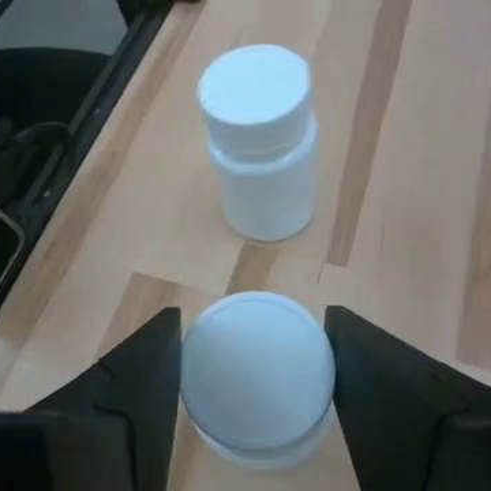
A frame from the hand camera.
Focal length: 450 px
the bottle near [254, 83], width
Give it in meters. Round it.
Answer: Best guess: 0.04 meters.
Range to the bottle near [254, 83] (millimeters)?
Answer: Its depth is about 138 millimeters.
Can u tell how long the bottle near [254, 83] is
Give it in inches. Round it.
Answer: I'd put the bottle near [254, 83] at 3 inches.
